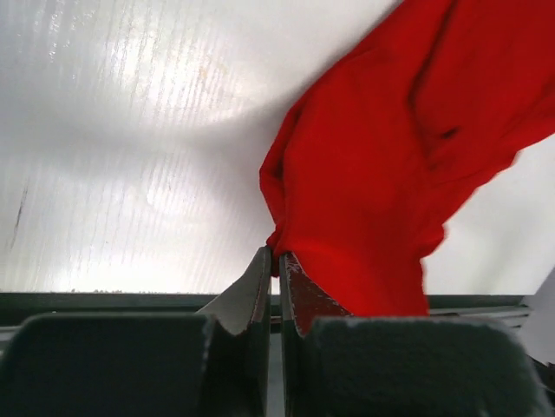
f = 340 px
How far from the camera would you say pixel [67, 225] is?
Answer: 174 mm
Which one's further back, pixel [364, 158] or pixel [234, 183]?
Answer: pixel [364, 158]
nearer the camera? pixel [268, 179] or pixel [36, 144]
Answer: pixel [36, 144]
